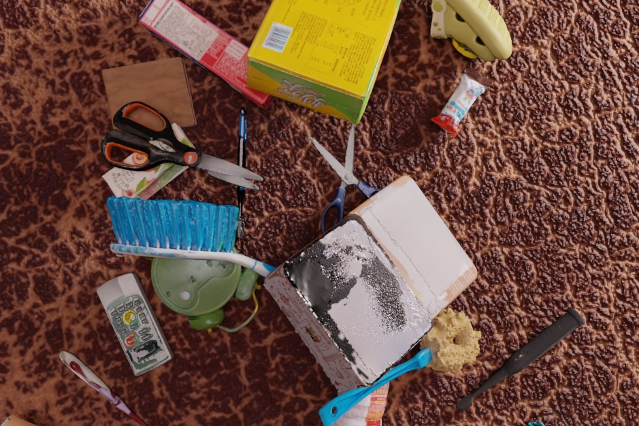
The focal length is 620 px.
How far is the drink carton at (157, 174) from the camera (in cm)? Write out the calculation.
Edge pixels: (113, 195), (189, 139)
Actual size parallel to the image plane ≈ 12.9 cm
Apparent size = √((189 − 113)² + (195 − 139)²) = 94 px
Distance from the camera = focal length × actual size / apparent size = 620 × 12.9 / 94 = 85.1 cm
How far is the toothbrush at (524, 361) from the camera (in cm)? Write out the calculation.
Edge pixels: (457, 408), (580, 313)
Actual size parallel to the image plane ≈ 21.4 cm
Apparent size = √((580 − 457)² + (408 − 313)²) = 155 px
Distance from the camera = focal length × actual size / apparent size = 620 × 21.4 / 155 = 85.6 cm
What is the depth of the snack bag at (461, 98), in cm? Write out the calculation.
Edge pixels: (480, 73), (442, 128)
Actual size parallel to the image plane ≈ 9.3 cm
Apparent size = √((480 − 442)² + (128 − 73)²) = 67 px
Distance from the camera = focal length × actual size / apparent size = 620 × 9.3 / 67 = 86.1 cm
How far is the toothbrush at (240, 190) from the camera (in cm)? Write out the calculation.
Edge pixels: (243, 106), (239, 239)
Actual size parallel to the image plane ≈ 18.5 cm
Apparent size = √((243 − 239)² + (239 − 106)²) = 133 px
Distance from the camera = focal length × actual size / apparent size = 620 × 18.5 / 133 = 86.2 cm
